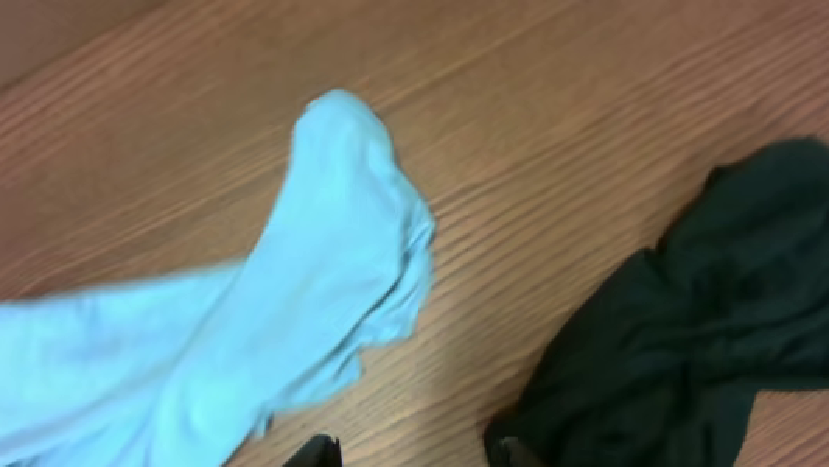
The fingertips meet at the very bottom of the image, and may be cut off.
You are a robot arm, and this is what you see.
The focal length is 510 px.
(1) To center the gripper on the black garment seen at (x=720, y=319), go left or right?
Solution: Looks like right.
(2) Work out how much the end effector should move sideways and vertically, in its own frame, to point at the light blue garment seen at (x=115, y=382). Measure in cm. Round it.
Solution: The in-plane displacement from the gripper axis to the light blue garment seen at (x=115, y=382) amounts to 22 centimeters left and 15 centimeters down.
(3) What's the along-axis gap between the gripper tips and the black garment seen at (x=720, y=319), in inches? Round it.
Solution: About 9 inches.
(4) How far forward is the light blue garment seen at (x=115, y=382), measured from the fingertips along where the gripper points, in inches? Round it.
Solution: The light blue garment seen at (x=115, y=382) is 9 inches ahead.
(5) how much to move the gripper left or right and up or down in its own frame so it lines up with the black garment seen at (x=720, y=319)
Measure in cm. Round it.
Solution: The in-plane displacement from the gripper axis to the black garment seen at (x=720, y=319) amounts to 20 centimeters right and 9 centimeters down.
